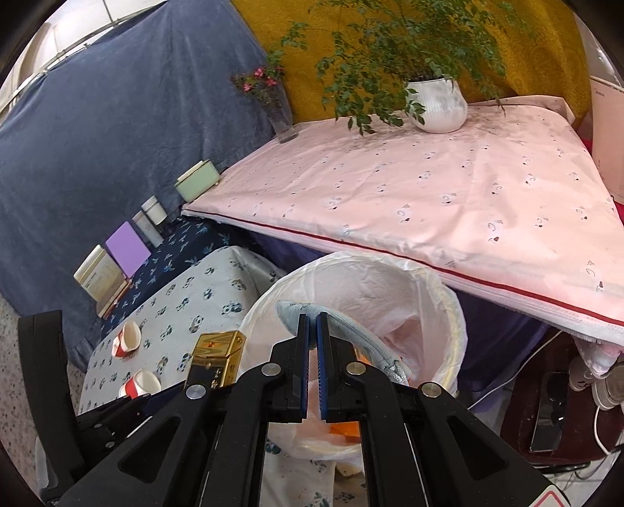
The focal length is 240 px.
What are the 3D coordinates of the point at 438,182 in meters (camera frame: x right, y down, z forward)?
(0.191, -0.123, 0.323)

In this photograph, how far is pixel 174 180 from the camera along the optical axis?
949 mm

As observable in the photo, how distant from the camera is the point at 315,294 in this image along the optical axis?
1.148 ft

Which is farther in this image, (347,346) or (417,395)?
(347,346)

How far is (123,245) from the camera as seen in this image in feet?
2.802

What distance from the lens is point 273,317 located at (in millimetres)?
318

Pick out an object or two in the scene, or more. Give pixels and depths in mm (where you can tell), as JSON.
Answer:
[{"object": "potted plant", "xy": [437, 105], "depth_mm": 395}, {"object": "white bag", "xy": [437, 296], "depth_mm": 219}, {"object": "grey cloth pouch", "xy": [351, 335]}, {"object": "pink sheet", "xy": [429, 202], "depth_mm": 295}]

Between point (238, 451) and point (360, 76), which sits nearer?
point (238, 451)

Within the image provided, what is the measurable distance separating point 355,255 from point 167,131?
105.7 centimetres

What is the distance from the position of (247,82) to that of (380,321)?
103.2cm

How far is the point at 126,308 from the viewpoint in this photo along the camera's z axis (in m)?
0.653

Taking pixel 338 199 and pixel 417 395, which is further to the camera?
pixel 338 199

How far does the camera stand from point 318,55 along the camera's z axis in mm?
680

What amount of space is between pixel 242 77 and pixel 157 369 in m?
1.173

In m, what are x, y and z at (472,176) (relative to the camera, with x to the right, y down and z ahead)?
(0.244, -0.132, 0.298)

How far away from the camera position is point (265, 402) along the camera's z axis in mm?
66

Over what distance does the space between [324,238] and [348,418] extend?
0.301 meters

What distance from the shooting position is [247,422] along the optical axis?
0.054 meters
